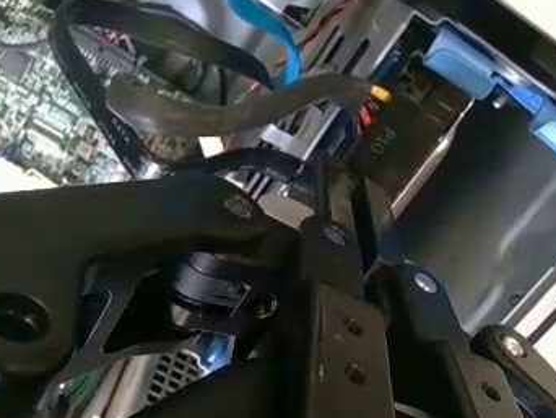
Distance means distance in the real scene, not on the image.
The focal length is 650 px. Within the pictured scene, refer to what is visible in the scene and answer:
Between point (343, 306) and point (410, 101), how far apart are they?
75 mm

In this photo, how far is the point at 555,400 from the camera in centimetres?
10.3

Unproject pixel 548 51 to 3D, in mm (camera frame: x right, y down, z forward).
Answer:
(63, -37, 147)

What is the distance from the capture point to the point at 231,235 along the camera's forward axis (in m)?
0.107

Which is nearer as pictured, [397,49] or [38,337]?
[38,337]

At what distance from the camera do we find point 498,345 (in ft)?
0.367

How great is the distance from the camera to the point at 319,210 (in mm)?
139

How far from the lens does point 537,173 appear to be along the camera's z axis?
19.6 cm

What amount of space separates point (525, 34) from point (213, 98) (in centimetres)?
17.4

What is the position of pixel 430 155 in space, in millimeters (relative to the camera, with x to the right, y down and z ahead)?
(38, -13, 161)

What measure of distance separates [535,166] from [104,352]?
0.495 ft

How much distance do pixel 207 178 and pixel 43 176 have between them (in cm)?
21.3

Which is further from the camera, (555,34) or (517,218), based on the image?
(517,218)

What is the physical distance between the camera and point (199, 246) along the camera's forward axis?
0.341ft

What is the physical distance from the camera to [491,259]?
19.4 cm

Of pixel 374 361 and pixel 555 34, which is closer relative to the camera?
pixel 374 361

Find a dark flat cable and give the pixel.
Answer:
[186, 119]

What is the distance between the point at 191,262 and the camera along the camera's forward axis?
0.106 meters
